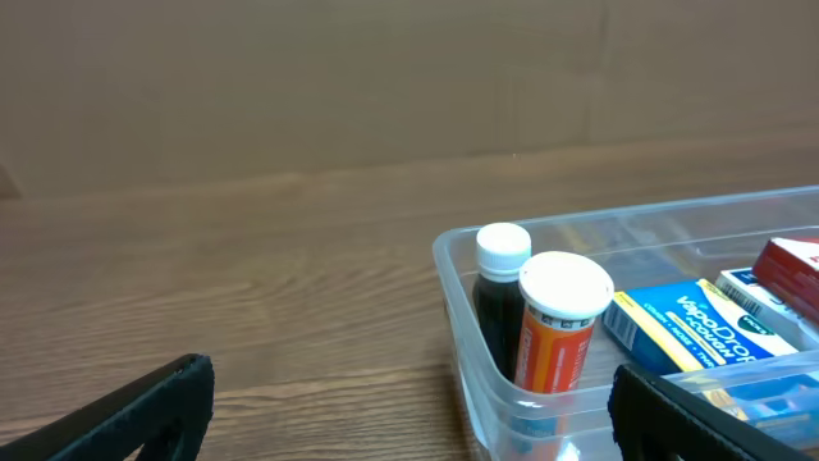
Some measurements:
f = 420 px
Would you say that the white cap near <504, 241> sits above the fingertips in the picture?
Yes.
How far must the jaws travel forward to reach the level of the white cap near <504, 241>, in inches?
5.0 inches ahead.
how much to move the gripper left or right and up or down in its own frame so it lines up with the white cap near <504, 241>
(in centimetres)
Shift 5.0 centimetres to the right and 3.0 centimetres down.
